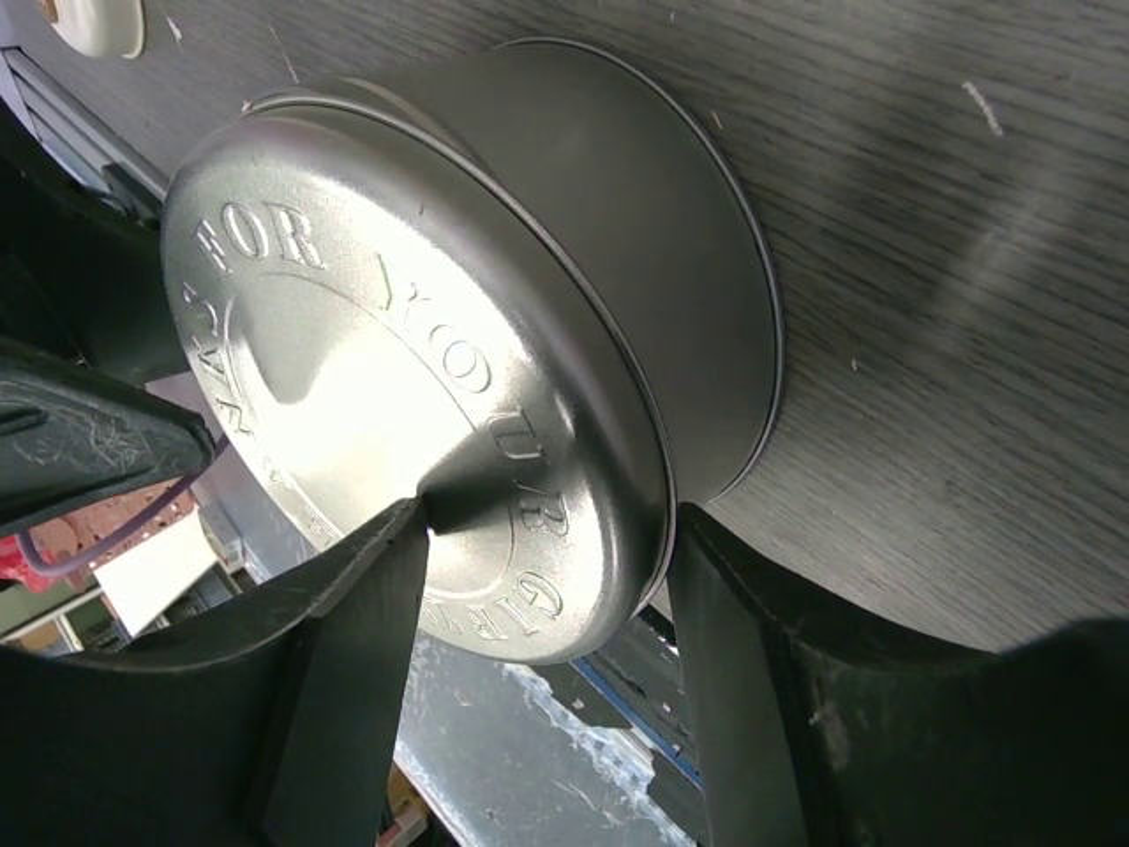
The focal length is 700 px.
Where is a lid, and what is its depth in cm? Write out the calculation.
Location: (390, 343)
Edges: (206, 140), (624, 618)
Apparent span = √((624 − 206)² + (618 − 140)²) = 635 px
Actual span ≈ 12.0 cm
Depth = focal length × actual span ÷ apparent span = 700 × 12.0 ÷ 635 = 13.2 cm
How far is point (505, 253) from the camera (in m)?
0.105
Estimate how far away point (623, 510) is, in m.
0.116
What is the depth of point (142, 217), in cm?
45.2
